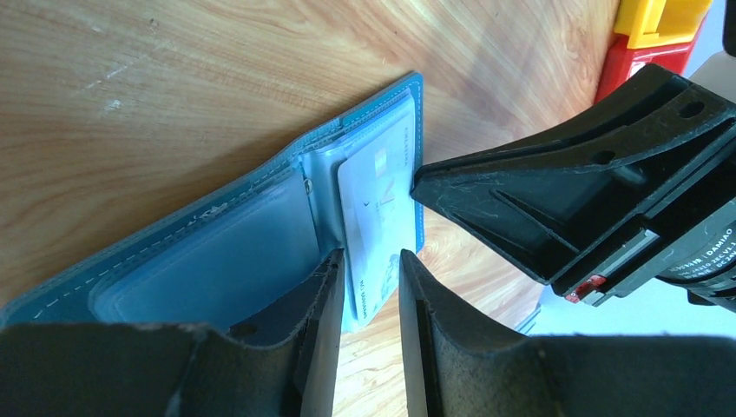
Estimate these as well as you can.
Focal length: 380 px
Horizontal alignment with the card holder at x=206, y=267 requires moving which way, left or right? Tell me briefly.
Left, no doubt.
How far is the white VIP credit card at x=377, y=171 from me, looking through this camera? No need to be exact. Tell me briefly.
15 cm or so.
